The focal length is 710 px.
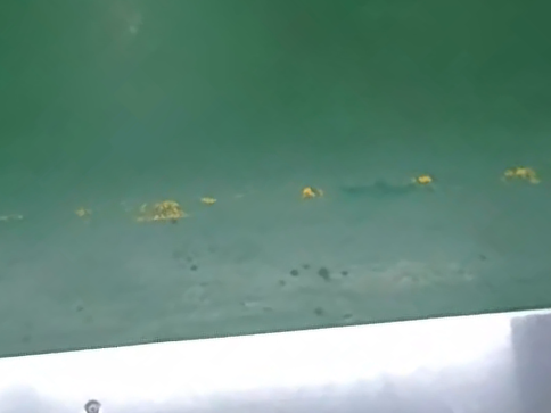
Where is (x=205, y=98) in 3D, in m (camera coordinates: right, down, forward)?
(-0.085, -0.125, 0.832)

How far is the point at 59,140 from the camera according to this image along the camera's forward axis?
781 mm

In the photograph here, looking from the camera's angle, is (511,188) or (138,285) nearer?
(138,285)

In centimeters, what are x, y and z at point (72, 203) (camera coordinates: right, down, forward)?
(-22.2, -0.4, 74.9)

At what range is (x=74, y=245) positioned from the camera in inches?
28.68

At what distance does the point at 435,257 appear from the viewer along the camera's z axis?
750 millimetres

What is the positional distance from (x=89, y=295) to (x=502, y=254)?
42.2 centimetres

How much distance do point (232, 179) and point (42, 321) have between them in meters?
0.255

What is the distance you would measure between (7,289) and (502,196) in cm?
53.1

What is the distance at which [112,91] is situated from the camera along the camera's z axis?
2.686 feet

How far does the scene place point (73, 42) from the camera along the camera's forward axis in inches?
32.87

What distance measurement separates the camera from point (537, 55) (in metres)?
0.868

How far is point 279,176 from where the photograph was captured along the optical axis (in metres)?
0.790

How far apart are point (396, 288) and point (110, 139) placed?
0.349 metres

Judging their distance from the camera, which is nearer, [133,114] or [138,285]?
[138,285]

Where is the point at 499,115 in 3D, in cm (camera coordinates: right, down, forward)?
(24.4, -10.0, 84.2)

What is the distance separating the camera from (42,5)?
0.851 m

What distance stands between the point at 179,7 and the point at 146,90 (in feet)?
0.403

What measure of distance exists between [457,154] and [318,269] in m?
0.212

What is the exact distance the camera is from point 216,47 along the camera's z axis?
34.09 inches
